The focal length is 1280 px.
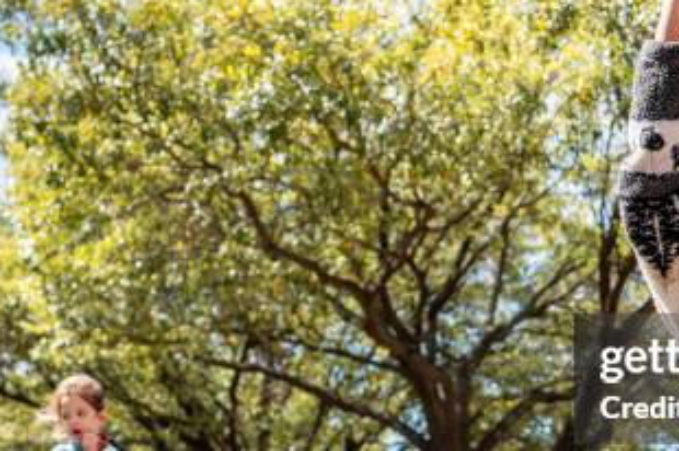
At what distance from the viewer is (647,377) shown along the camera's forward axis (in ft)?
11.9

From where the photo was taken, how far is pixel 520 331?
59.8ft

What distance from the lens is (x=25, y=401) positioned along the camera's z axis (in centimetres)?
2114

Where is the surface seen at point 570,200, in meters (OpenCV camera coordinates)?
(2.87, -0.31, 15.78)

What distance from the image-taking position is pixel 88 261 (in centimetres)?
1541

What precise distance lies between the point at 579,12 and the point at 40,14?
6.39 metres

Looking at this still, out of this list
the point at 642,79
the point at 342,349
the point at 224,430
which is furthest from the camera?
the point at 224,430

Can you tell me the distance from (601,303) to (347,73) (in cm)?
407

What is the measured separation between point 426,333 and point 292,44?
4.69m

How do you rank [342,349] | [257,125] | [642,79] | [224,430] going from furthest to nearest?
[224,430] > [342,349] > [257,125] > [642,79]

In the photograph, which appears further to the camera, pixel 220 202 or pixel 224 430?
pixel 224 430

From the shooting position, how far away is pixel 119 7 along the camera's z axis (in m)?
15.1

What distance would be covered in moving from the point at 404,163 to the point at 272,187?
160 centimetres

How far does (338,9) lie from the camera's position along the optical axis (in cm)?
1578

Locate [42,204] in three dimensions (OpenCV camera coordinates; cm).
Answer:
(-370, -26, 1646)

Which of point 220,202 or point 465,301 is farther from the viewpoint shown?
point 465,301

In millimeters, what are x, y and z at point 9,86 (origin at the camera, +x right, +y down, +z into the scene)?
(-4019, -1704, 16139)

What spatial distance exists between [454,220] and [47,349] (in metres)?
6.34

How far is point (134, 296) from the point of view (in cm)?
1525

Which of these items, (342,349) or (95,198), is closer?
(95,198)

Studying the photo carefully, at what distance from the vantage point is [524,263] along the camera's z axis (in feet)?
61.9

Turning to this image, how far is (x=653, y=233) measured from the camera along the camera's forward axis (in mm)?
2246

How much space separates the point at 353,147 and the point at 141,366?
22.2 feet
